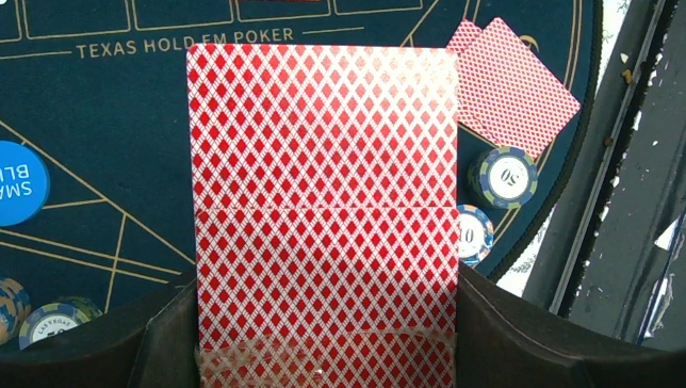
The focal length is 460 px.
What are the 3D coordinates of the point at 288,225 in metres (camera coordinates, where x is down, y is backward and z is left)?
(0.007, -0.106, 0.013)

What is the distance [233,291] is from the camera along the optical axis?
105 mm

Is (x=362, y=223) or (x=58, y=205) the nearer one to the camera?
(x=362, y=223)

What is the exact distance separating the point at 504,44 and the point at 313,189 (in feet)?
0.859

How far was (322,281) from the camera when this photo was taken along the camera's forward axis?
108mm

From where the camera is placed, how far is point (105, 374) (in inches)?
2.47

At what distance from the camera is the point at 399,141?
109 millimetres

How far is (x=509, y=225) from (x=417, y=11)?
0.159 m

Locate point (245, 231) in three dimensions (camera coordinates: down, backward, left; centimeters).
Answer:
(0.9, -10.5, 2.2)

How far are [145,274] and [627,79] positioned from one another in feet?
1.227

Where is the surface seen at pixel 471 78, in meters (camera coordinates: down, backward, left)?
(-0.079, -0.313, -0.087)

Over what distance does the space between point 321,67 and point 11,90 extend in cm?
25.8

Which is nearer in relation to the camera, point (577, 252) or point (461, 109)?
point (461, 109)

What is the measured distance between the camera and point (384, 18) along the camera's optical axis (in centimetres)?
30.6

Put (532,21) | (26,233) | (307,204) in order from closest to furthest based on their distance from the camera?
(307,204) → (26,233) → (532,21)

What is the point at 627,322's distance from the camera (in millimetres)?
335

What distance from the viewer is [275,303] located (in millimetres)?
106

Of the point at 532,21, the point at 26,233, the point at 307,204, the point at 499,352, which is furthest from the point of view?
the point at 532,21

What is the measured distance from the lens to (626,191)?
13.23 inches

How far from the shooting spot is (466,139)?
12.30 inches

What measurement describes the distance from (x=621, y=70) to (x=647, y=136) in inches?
2.15

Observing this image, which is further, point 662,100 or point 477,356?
point 662,100

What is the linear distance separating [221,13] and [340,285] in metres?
0.240
